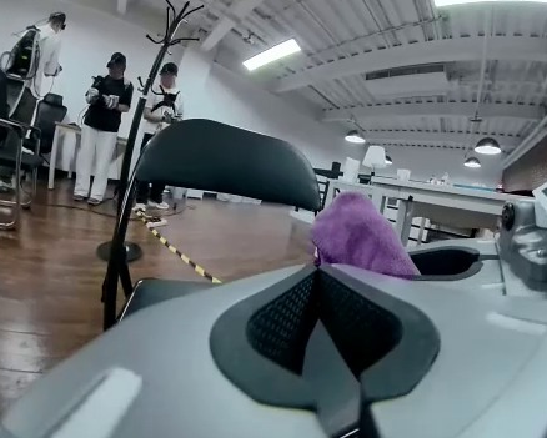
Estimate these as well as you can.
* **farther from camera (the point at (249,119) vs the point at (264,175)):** The point at (249,119)
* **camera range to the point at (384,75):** 2.18 m
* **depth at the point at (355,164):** 1.56 m
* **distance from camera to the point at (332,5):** 1.31 m
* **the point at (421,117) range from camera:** 3.17 m
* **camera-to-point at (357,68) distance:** 2.14 m
